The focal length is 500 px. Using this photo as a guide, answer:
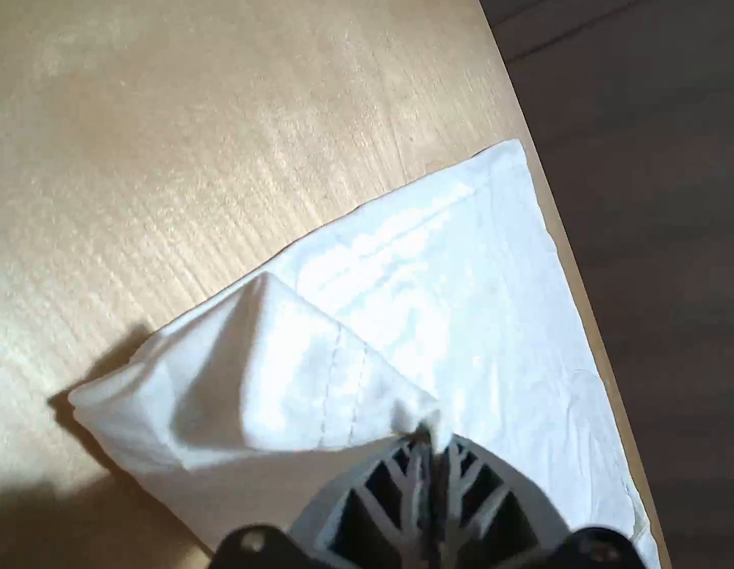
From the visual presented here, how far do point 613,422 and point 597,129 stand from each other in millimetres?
641

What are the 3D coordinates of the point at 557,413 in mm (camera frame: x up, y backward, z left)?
(-101, -367, -147)

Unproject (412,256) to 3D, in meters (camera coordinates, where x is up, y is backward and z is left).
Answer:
(0.016, -0.273, -0.024)

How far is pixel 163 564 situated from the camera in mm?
152

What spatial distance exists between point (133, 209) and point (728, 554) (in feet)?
4.90

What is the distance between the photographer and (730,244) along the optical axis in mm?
808

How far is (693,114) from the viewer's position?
2.536ft

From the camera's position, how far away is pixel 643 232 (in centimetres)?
89.8

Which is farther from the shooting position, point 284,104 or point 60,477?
point 284,104

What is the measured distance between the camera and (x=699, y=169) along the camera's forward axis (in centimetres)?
79.9

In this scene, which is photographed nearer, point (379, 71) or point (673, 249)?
point (379, 71)

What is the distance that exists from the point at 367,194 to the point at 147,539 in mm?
183

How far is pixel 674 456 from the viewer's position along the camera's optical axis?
3.372 ft

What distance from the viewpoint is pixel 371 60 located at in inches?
11.41

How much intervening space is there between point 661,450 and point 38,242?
125.7cm

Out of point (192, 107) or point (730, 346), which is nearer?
point (192, 107)

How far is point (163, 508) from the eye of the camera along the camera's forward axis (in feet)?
0.51

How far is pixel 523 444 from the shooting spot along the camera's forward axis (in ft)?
1.05

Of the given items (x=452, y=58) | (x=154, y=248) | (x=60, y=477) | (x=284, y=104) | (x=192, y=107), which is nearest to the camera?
(x=60, y=477)

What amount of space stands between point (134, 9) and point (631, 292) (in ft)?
3.30

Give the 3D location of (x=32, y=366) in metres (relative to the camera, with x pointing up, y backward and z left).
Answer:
(-0.023, -0.140, 0.096)

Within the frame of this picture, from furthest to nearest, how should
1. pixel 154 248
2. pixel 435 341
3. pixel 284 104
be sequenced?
pixel 435 341 > pixel 284 104 > pixel 154 248

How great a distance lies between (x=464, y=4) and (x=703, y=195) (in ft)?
2.20
